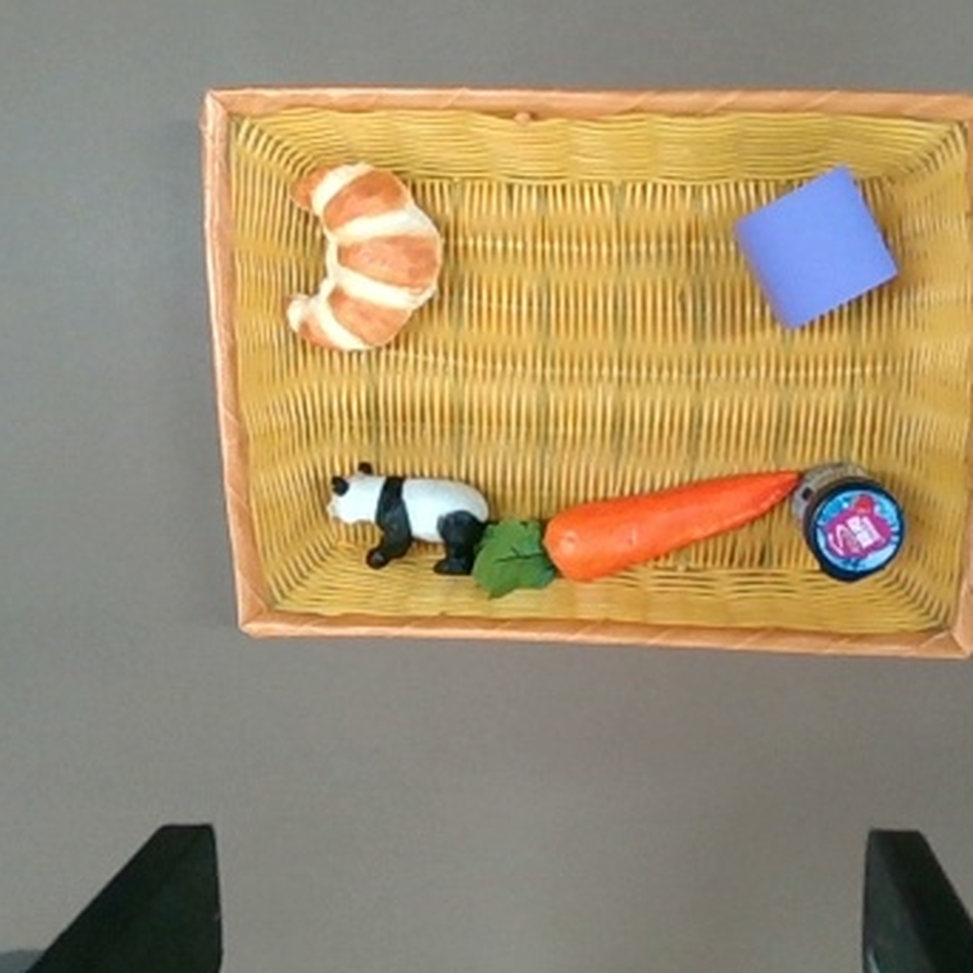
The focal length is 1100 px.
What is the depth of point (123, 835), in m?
0.69
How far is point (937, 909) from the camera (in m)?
0.13
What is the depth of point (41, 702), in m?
0.67
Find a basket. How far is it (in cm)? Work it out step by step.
Location: (597, 353)
Opposite edges: (597, 640), (601, 93)
Size in the image = √((601 − 597)² + (640 − 93)²) = 547 px
Physical size ≈ 27.8 cm
Depth = focal length × physical size / size in the image = 1100 × 27.8 / 547 = 55.9 cm
